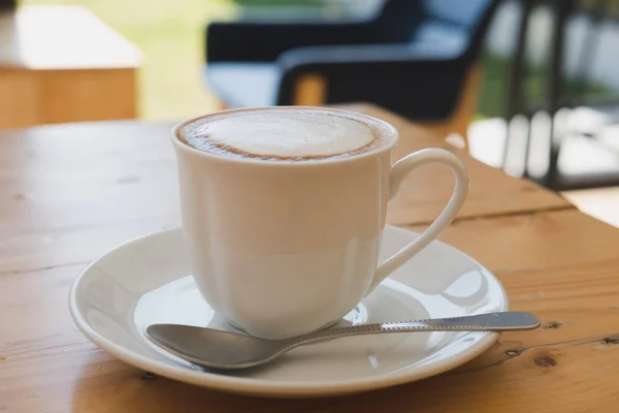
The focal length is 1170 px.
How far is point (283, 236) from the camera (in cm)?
40.2
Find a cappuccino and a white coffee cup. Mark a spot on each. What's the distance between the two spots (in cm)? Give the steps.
Cappuccino: at (283, 134), depth ≈ 42.3 cm
White coffee cup: at (296, 230), depth ≈ 40.2 cm
Gap across the image ≈ 3.5 cm
Depth gap = 42.3 - 40.2 = 2.1 cm
Distance = √(gap across the image² + depth gap²) = √(3.5² + 2.1²) = 4.1 cm
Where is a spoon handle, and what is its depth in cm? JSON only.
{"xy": [430, 325], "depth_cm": 41.5}
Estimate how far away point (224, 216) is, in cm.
40.7
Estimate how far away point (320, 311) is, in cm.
41.8
